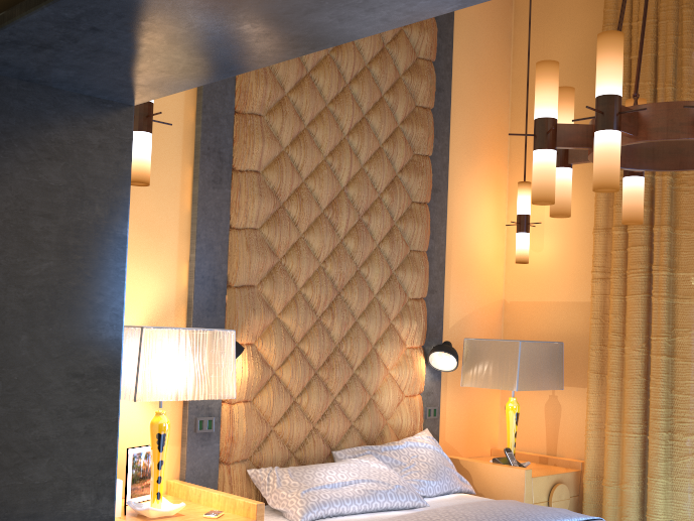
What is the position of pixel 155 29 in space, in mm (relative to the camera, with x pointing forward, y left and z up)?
(2044, 434, 522)

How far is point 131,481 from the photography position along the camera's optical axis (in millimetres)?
3942

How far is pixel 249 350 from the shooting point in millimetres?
4497

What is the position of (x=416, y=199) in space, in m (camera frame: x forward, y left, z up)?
(5.44, -0.42, 0.37)

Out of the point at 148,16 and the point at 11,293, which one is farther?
the point at 11,293

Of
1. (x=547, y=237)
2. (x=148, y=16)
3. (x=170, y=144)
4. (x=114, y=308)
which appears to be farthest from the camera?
(x=547, y=237)

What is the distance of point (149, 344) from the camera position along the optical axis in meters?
3.53

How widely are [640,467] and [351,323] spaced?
188 centimetres

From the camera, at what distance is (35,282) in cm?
252

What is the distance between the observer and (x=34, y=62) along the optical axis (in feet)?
7.67

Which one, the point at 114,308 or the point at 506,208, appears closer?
the point at 114,308

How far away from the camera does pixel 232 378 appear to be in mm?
3802

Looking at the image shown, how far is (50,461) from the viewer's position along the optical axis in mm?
2527

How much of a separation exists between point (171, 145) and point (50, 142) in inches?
69.7

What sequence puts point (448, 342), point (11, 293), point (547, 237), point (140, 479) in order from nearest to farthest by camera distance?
point (11, 293)
point (140, 479)
point (448, 342)
point (547, 237)

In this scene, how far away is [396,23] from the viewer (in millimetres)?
1948

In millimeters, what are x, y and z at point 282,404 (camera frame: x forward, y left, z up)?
(4622, 336, -751)

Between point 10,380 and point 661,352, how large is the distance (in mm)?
3803

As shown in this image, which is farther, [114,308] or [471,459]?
[471,459]

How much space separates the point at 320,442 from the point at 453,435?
4.14 feet

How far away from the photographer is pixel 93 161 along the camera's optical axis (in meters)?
2.65

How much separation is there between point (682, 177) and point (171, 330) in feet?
10.3

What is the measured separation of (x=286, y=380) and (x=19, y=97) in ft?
8.20
